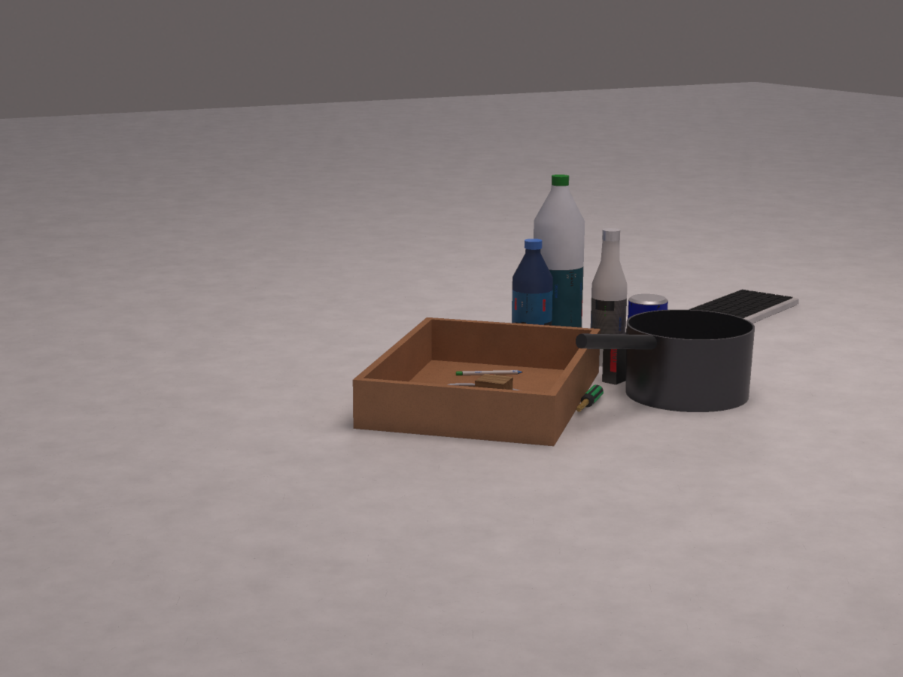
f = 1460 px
> The bottle seen at column 609, row 289: less than 1 meter from camera? Yes or no?
No
> Tell me the distance between the camera and the screwdriver seen at column 590, row 397.
Roughly 2.25 meters
> Could you work out the distance between the pot seen at column 683, row 361 and point column 122, row 141?
Roughly 3.71 meters
